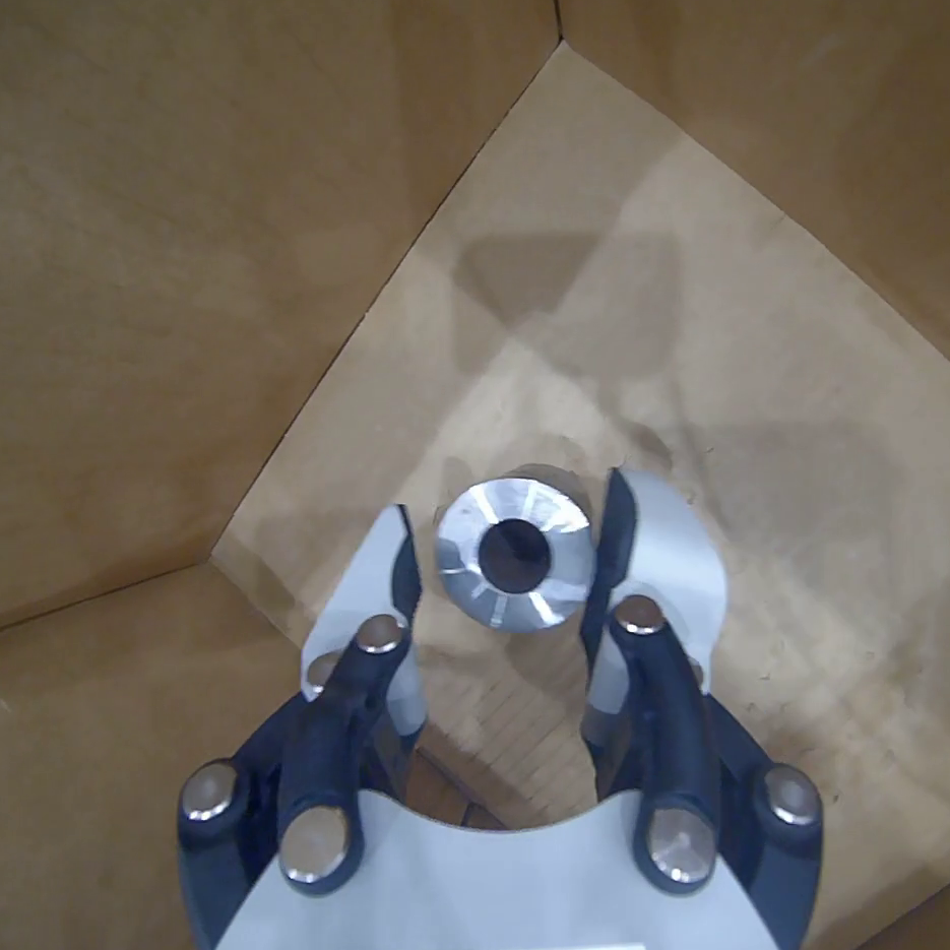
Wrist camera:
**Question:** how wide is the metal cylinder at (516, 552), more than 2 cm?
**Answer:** Yes

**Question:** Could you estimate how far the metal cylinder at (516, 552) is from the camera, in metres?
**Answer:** 0.119 m

